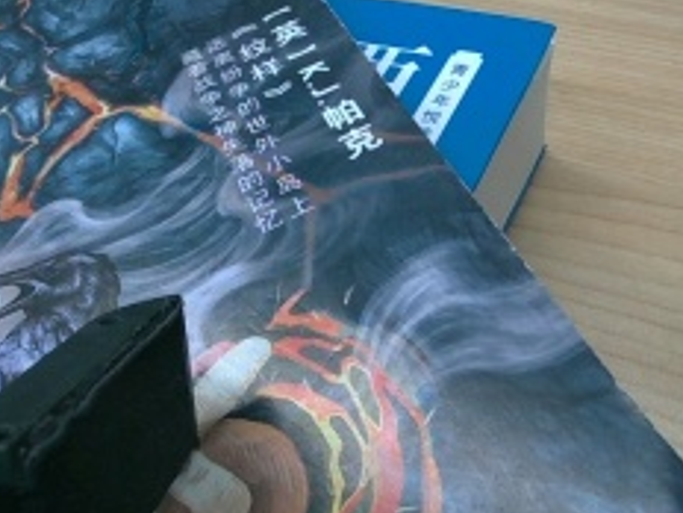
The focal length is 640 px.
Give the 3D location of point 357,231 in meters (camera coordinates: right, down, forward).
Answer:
(0.003, -0.004, 0.111)

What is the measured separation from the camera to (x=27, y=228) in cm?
12.0

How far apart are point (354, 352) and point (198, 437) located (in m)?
0.03

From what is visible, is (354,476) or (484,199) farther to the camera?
(484,199)

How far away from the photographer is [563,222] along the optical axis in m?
0.17

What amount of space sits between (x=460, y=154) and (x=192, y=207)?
0.05 m

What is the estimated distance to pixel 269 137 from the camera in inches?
5.15

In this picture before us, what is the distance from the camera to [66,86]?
0.15 m

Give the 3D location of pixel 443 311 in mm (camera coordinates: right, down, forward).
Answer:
(16, 8, 98)

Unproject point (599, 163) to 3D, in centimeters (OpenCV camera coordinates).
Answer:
(7.2, -2.6, 17.2)

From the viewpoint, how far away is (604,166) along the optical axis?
0.17 m

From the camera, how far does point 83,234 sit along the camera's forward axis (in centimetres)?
11.9

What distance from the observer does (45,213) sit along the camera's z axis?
123 millimetres

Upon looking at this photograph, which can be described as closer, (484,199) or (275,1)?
(484,199)

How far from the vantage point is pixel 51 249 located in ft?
0.38

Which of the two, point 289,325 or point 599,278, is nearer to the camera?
point 289,325

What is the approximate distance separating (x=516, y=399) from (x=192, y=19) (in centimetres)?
12.2

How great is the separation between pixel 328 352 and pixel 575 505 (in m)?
0.04

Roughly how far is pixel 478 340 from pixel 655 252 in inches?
3.34

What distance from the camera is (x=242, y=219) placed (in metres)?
0.12

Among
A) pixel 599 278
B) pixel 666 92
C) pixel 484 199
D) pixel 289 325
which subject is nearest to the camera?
pixel 289 325

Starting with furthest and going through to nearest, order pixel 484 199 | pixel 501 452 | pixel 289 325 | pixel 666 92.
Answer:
pixel 666 92, pixel 484 199, pixel 289 325, pixel 501 452

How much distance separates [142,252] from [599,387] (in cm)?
7.5
